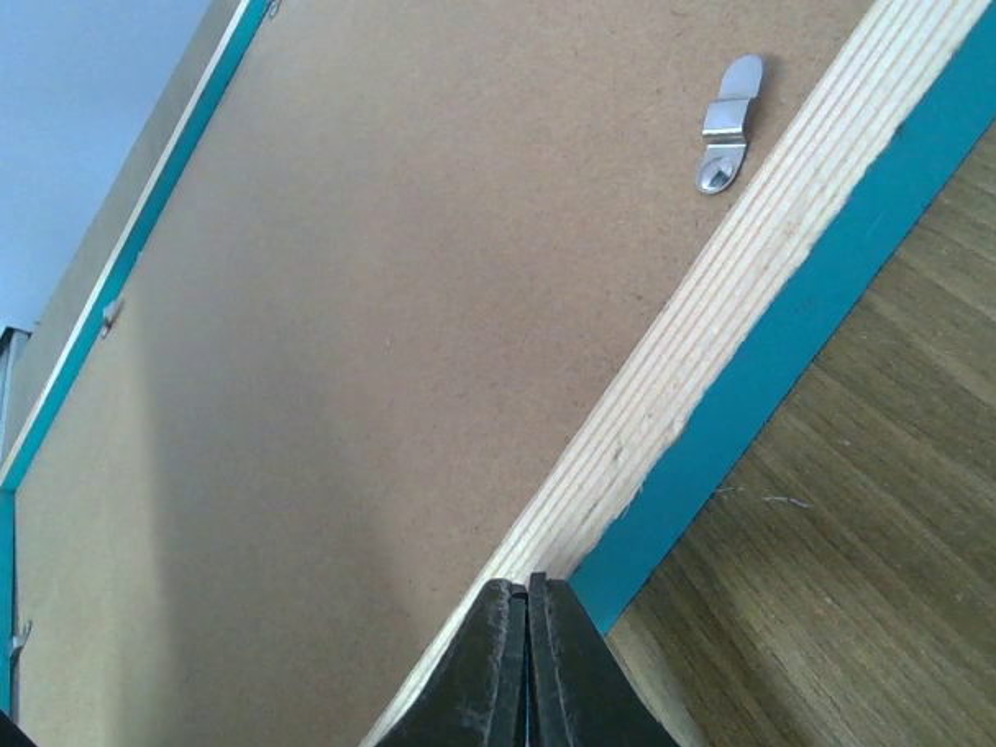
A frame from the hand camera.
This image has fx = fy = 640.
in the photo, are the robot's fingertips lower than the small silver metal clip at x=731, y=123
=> Yes
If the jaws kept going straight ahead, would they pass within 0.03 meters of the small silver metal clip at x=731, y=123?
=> No
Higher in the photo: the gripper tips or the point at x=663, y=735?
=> The gripper tips
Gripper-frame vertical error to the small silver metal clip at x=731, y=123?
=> 0.065 meters up
